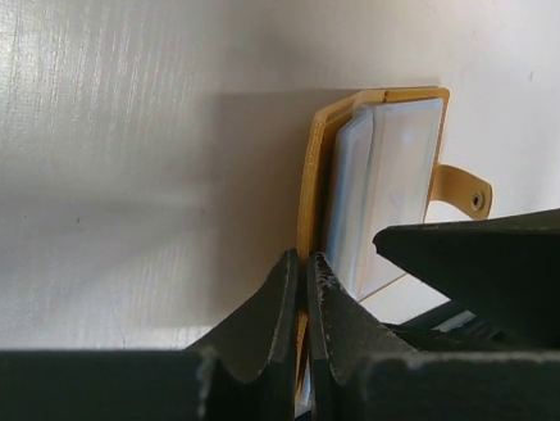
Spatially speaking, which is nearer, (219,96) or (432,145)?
(219,96)

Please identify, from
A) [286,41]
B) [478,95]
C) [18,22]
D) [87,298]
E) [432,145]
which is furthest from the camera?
[478,95]

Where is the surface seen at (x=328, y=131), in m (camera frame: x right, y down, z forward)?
(0.016, -0.026, 0.168)

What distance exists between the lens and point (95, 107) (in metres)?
0.124

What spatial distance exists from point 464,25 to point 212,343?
0.229 metres

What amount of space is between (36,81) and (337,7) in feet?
0.352

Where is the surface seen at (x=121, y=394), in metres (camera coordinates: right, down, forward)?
(-0.010, 0.012, 0.032)

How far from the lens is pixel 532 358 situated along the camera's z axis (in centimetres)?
3.1

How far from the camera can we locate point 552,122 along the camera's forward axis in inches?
16.59

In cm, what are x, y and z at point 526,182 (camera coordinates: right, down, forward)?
(21.0, -2.3, 41.6)

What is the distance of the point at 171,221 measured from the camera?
0.499 ft

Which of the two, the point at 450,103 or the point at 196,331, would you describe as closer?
the point at 196,331

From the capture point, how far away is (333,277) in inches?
4.69

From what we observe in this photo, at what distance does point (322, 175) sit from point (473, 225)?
0.182ft

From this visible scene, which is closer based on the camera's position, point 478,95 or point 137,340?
point 137,340

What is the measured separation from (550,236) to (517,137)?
0.239m

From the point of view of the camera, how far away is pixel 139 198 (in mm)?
141

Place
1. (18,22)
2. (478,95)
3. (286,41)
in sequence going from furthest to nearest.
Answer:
1. (478,95)
2. (286,41)
3. (18,22)

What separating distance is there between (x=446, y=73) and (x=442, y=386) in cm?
24.5

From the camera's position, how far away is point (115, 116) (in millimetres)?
129

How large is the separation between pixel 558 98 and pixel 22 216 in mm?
430

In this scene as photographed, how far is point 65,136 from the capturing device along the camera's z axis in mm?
121

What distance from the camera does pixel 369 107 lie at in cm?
19.5
